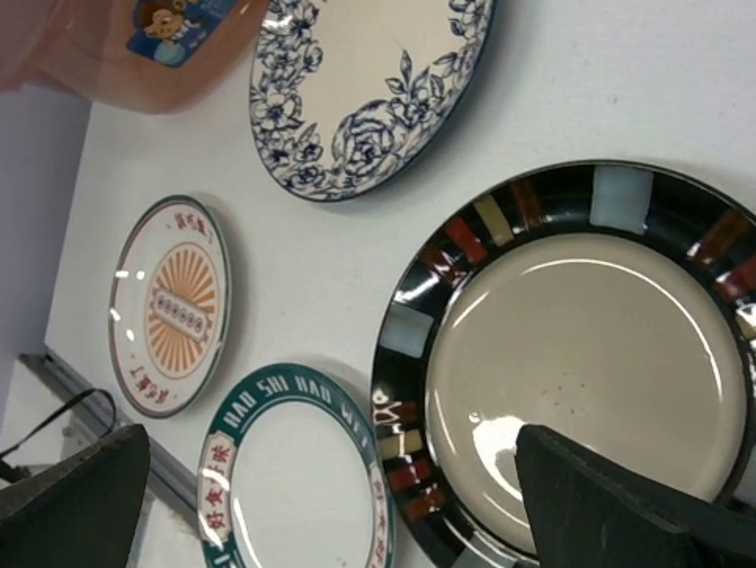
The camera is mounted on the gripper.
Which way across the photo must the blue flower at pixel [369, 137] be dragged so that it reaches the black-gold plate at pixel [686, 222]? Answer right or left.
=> right
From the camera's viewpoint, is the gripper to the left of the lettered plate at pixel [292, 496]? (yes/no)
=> no
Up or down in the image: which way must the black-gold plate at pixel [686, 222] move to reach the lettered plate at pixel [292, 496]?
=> down
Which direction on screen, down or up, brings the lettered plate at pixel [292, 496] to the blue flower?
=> up
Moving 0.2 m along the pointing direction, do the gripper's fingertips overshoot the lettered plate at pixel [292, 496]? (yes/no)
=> yes
